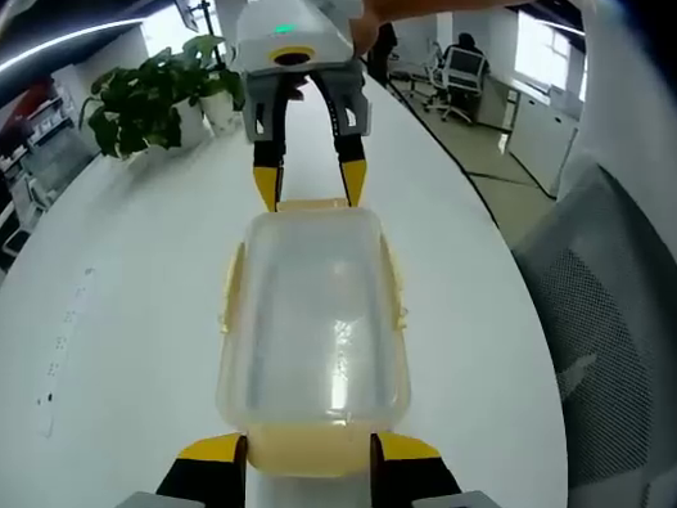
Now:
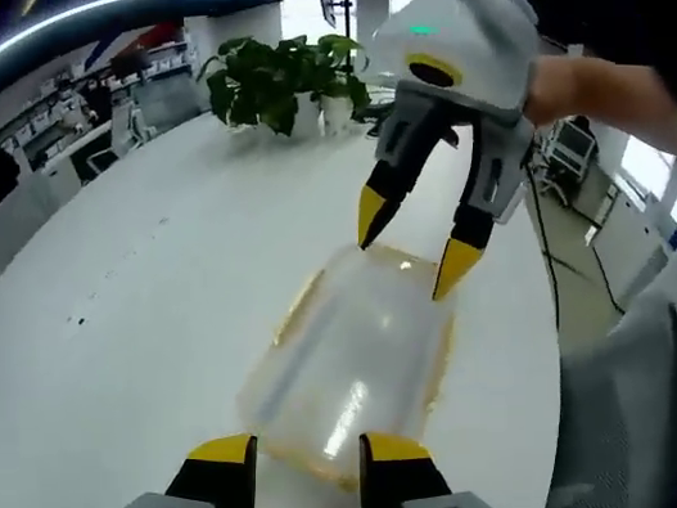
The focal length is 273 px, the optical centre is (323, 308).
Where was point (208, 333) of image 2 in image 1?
[166, 350]
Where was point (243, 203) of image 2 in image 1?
[156, 222]
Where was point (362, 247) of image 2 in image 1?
[275, 211]
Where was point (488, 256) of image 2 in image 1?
[402, 182]
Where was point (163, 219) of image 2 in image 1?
[89, 268]
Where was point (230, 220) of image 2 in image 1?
[149, 242]
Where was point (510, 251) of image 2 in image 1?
[422, 171]
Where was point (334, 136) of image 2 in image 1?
[223, 132]
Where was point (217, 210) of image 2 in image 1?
[135, 238]
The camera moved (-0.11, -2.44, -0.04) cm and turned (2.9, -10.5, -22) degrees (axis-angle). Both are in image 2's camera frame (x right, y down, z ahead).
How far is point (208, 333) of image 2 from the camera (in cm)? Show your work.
Same point in image 1: (166, 350)
Lens distortion: too large to triangulate
Estimated depth ≈ 26.2 cm
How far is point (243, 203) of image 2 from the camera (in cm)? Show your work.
Same point in image 1: (156, 222)
Lens distortion: too large to triangulate
Estimated depth ≈ 39.6 cm
